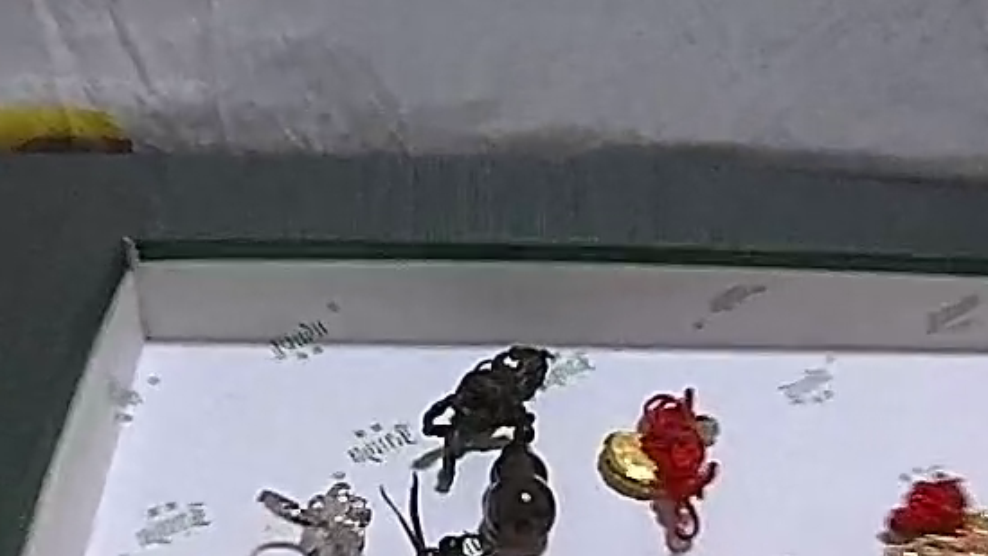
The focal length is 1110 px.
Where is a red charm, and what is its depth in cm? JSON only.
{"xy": [677, 439], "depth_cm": 27.9}
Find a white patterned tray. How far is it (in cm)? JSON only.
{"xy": [227, 382], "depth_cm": 30.7}
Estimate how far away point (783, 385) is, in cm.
31.3
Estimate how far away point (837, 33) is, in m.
0.453
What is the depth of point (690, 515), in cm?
27.4
